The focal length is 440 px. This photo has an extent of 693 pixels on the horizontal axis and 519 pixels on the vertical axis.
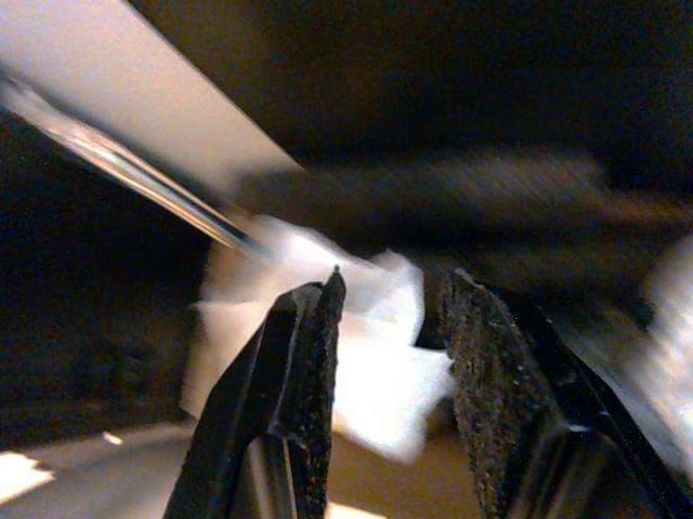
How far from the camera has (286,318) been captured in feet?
0.265

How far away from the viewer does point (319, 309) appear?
0.282 ft

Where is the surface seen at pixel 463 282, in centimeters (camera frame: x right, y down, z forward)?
(2.5, 0.6, 9.5)

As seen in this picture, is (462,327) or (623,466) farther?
(462,327)

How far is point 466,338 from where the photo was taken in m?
0.094

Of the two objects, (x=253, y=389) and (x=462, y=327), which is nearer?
(x=253, y=389)

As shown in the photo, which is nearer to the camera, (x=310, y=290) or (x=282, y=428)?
(x=282, y=428)

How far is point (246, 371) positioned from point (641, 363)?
29.0 cm

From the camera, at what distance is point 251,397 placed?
68mm

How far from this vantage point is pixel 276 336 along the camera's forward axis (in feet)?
0.252

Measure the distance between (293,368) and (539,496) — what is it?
0.042 meters

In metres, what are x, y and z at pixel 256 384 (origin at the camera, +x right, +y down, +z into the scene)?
(-0.014, 0.021, 0.069)

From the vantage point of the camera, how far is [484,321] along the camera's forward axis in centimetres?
8.3

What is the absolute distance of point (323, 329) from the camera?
8.4 centimetres

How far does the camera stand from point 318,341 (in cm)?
7.9

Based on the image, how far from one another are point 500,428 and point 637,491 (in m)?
0.021

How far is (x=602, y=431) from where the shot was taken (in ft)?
0.198

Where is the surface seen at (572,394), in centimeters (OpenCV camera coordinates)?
(3.3, 2.1, 6.5)

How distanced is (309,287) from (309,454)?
0.033 metres

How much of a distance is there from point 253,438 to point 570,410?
45 millimetres
